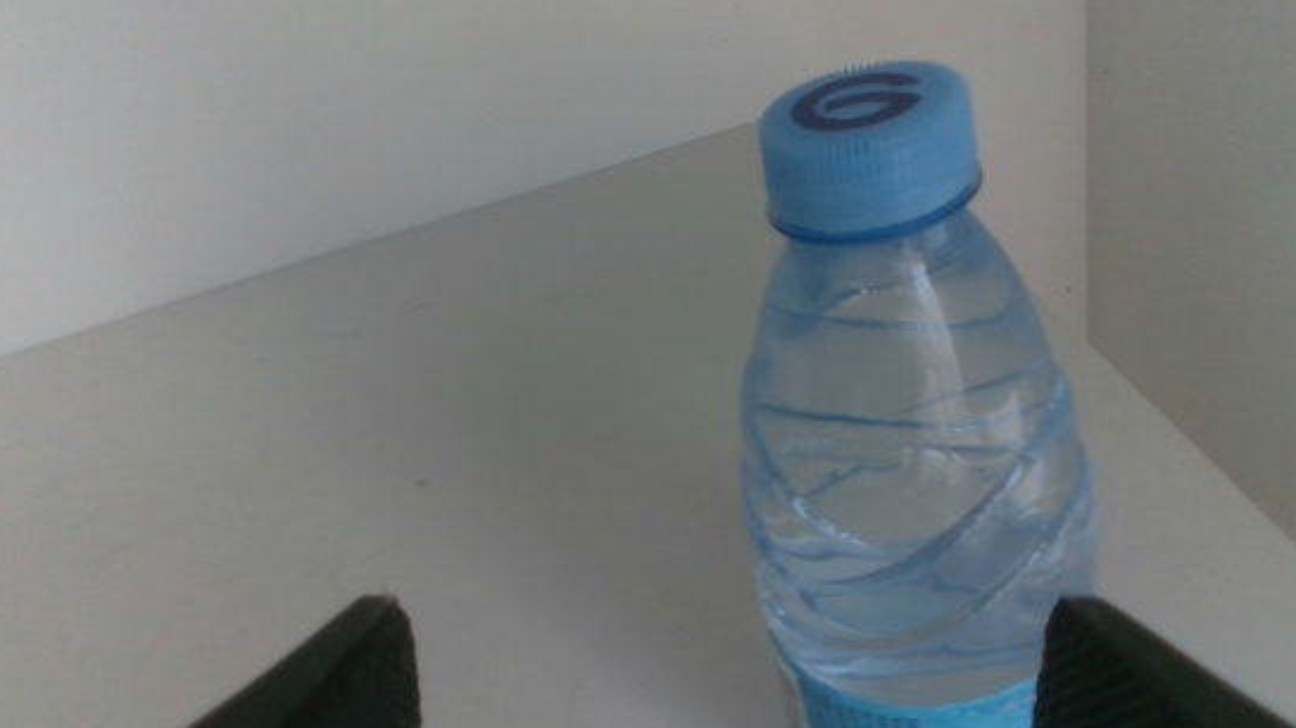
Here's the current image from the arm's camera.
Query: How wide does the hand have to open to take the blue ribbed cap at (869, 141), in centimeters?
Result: 3.0
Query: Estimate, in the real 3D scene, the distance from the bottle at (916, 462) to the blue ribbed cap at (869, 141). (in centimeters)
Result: 5.2
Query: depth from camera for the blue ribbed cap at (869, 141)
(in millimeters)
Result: 150
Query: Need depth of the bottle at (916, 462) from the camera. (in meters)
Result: 0.170
